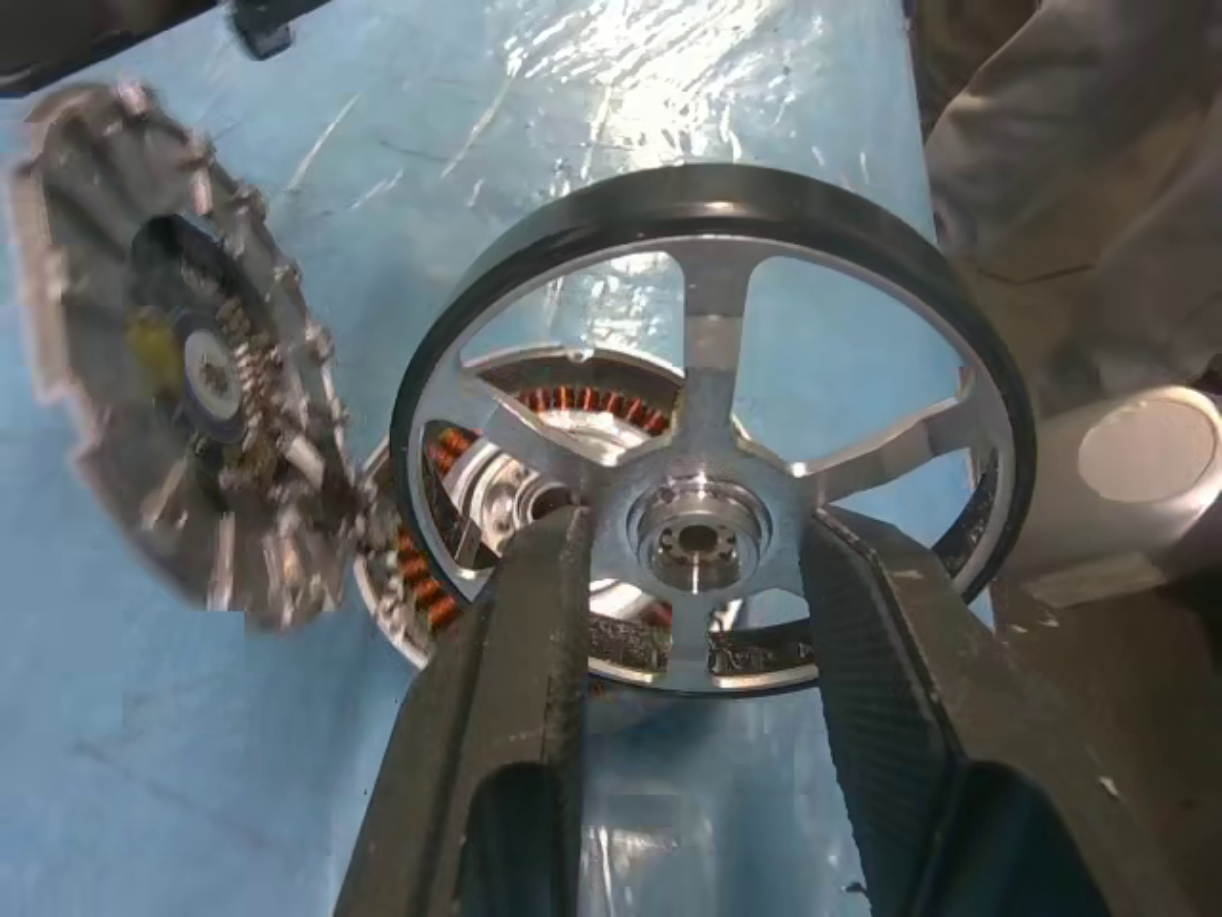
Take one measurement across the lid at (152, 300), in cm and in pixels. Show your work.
Real size: about 8.8 cm
Endpoints: (52, 95), (307, 619)
Apparent size = sqrt((307 - 52)^2 + (619 - 95)^2) = 583 px
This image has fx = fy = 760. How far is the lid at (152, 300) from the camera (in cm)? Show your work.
Distance = focal length * real size / apparent size = 760 * 8.8 / 583 = 11.5 cm
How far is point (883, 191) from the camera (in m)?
0.272
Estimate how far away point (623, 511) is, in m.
0.103
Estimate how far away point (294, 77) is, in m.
0.315
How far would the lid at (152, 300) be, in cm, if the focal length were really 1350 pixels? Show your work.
Distance = focal length * real size / apparent size = 1350 * 8.8 / 583 = 20.4 cm
